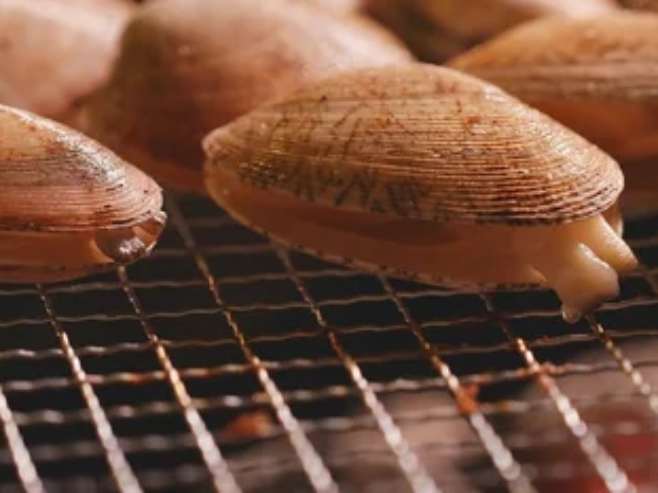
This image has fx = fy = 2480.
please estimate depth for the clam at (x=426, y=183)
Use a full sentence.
The distance from the camera to the clam at (x=426, y=183) comes out to 249 mm.
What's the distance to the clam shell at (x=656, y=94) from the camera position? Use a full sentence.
The clam shell at (x=656, y=94) is at a depth of 270 mm.
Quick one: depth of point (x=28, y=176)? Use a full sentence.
Seen from the camera, point (x=28, y=176) lies at a depth of 249 mm.
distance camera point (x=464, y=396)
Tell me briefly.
Point (x=464, y=396) appears at a camera distance of 241 mm.
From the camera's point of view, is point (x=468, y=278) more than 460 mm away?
No
